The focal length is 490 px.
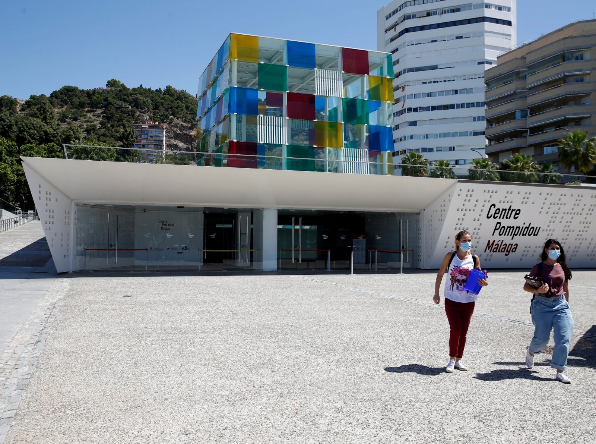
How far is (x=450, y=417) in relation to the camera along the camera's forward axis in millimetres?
4438

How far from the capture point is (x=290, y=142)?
2403cm

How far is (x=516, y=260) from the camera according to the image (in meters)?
24.1

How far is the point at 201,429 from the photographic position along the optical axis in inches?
161

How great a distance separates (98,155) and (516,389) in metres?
16.0

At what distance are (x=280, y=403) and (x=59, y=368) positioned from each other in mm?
2961

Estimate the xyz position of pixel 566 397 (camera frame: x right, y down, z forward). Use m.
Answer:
(2.78, 1.81, 5.07)

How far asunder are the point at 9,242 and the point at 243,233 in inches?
528

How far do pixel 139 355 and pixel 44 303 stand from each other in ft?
19.1

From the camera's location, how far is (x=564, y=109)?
2256 inches

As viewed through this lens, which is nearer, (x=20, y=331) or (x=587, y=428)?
(x=587, y=428)

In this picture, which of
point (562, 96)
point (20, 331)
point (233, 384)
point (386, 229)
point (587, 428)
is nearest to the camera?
point (587, 428)

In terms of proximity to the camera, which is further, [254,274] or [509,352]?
[254,274]

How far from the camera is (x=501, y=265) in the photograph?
943 inches

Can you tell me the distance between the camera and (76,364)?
6.07m

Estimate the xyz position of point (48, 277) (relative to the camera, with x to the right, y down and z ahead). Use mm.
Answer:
(-8756, 1962, 17250)

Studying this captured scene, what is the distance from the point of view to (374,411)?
4.55 m

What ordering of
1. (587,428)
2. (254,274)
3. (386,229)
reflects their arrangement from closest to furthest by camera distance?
(587,428) → (254,274) → (386,229)

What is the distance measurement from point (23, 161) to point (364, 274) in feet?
44.3

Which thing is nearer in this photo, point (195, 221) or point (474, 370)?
point (474, 370)

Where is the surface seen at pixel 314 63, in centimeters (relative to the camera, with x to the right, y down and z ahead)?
(82, -806, 2500)

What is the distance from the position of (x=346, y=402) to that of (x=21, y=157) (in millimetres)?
15222

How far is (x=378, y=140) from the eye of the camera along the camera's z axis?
2550cm
